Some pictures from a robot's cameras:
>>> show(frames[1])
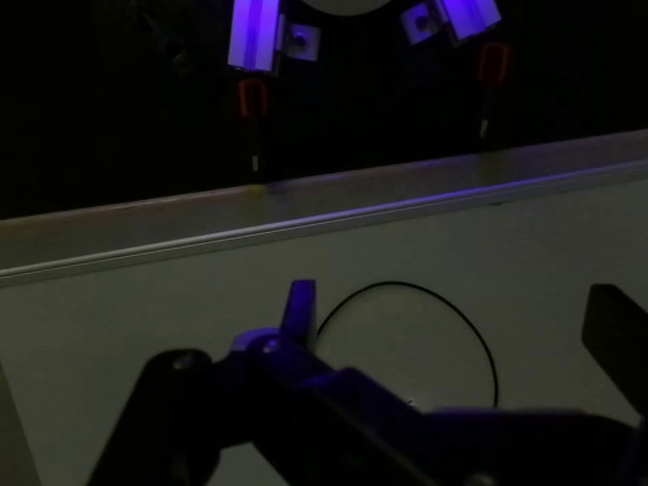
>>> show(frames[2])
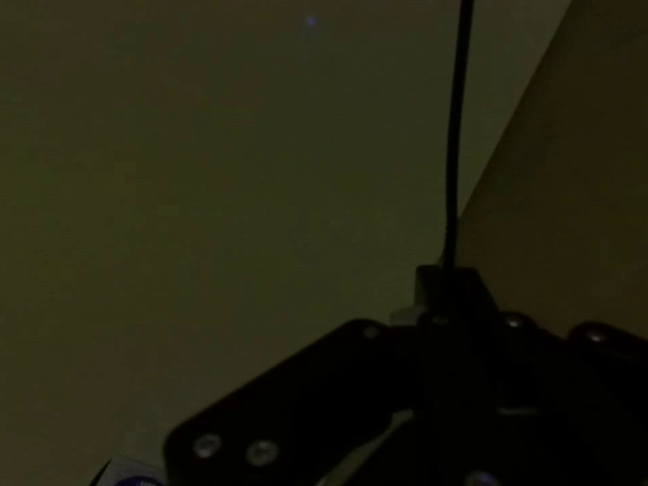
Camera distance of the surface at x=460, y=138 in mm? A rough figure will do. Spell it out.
One hundred eighty-seven millimetres.
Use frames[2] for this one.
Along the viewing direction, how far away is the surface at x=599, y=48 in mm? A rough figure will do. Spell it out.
One hundred seventy-three millimetres.
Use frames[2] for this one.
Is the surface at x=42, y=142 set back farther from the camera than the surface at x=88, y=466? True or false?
False.
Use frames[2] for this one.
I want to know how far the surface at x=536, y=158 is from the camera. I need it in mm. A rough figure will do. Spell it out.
One hundred ninety millimetres.
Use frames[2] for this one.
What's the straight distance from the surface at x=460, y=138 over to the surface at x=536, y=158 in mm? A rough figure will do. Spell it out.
Thirty-three millimetres.
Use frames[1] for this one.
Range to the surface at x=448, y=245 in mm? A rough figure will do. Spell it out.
Five hundred thirty-five millimetres.
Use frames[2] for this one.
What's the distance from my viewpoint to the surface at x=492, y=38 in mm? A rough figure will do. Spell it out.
One hundred seventy-four millimetres.
